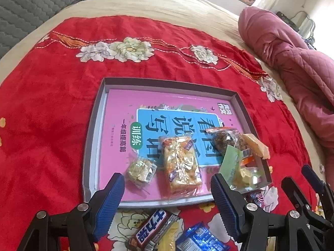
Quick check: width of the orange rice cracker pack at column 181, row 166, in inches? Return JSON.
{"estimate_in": 1.8}
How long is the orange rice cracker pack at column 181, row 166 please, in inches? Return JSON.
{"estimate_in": 3.2}
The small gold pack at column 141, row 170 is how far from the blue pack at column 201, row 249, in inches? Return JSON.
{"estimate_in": 5.4}
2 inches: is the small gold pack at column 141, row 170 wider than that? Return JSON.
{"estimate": false}
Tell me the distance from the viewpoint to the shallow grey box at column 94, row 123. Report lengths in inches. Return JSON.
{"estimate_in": 8.9}
